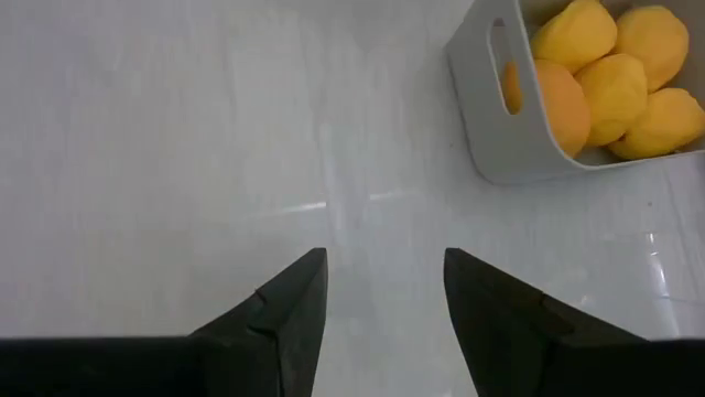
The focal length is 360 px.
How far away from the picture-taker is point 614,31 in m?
0.25

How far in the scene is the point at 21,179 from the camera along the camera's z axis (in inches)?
7.71

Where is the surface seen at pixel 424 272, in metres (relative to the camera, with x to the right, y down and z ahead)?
(0.046, 0.049, 0.240)

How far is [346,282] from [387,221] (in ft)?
0.16

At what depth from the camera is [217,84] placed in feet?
0.75

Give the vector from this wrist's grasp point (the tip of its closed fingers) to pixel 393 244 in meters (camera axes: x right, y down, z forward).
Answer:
(0.015, 0.011, 0.129)

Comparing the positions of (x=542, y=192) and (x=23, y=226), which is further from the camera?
(x=542, y=192)

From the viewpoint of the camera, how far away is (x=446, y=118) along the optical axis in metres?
0.26

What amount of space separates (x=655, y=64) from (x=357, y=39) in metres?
0.21

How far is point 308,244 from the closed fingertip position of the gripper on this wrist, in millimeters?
124

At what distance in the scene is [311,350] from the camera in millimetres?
85

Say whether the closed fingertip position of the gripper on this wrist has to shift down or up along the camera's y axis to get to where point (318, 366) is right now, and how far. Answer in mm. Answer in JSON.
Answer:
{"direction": "down", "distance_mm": 82}

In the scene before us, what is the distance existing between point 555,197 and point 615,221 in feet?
0.19

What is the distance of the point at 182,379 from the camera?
35 mm

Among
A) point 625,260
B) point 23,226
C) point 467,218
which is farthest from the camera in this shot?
point 625,260

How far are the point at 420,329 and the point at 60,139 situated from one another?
24.5cm

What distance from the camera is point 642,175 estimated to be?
29.5cm

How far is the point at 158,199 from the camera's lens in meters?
0.21

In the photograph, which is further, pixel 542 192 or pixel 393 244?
pixel 542 192

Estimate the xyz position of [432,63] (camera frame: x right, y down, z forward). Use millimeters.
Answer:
(57, -102, 267)

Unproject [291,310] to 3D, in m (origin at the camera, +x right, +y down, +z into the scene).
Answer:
(-0.012, 0.021, 0.067)

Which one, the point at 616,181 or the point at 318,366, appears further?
the point at 616,181

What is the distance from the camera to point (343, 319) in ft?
0.73

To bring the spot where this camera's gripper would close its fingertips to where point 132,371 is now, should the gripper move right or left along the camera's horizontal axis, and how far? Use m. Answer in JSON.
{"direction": "left", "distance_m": 0.033}

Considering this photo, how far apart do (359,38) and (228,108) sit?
0.11 metres

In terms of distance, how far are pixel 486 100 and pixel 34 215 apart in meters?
0.27

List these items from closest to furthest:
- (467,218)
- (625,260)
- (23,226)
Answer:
(23,226) < (467,218) < (625,260)
